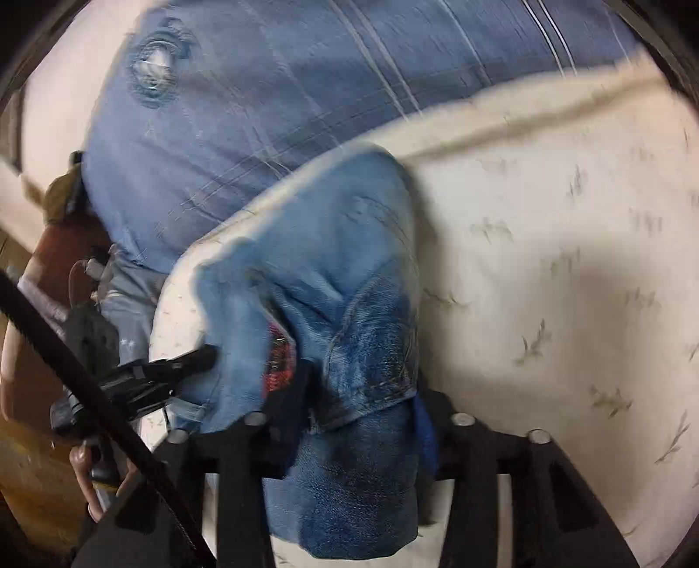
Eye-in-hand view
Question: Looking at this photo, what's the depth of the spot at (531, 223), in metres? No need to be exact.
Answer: 0.13 m

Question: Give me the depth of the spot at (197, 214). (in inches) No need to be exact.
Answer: 14 in

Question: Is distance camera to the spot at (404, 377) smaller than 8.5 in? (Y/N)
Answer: Y

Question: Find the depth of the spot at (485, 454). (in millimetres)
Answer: 61 mm

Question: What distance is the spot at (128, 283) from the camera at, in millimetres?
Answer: 470 mm

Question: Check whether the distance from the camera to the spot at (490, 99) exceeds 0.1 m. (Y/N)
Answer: Y

